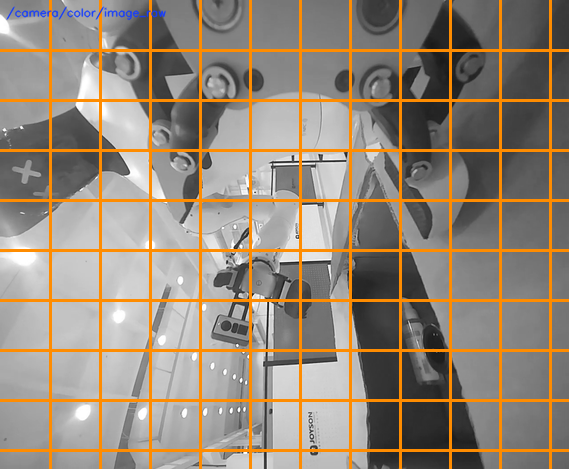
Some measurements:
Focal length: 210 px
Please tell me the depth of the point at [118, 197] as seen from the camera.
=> roughly 4.18 meters
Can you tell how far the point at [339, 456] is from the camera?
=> roughly 2.04 meters
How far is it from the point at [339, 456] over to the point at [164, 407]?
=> roughly 4.29 meters
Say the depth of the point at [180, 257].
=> roughly 5.61 meters
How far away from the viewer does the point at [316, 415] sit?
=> roughly 2.27 meters
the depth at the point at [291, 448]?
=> roughly 2.07 meters
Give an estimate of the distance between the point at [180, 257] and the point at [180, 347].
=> roughly 2.22 meters
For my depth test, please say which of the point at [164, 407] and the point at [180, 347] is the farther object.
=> the point at [180, 347]
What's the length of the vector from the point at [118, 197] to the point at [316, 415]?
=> roughly 5.09 meters
